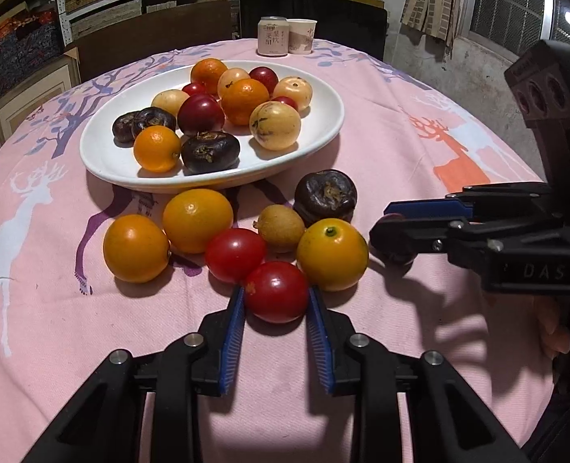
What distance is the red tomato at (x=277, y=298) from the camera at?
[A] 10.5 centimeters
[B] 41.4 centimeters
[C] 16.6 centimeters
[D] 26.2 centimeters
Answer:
A
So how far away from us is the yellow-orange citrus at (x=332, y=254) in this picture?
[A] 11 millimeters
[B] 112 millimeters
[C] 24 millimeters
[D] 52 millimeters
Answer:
B
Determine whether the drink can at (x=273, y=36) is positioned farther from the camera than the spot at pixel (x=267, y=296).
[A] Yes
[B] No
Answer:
A
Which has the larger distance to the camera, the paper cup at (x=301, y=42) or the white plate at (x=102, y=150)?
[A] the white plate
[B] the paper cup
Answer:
B
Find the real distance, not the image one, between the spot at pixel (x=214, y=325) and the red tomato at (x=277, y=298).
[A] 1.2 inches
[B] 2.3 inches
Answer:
A
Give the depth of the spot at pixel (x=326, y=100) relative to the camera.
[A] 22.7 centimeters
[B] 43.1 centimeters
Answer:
A
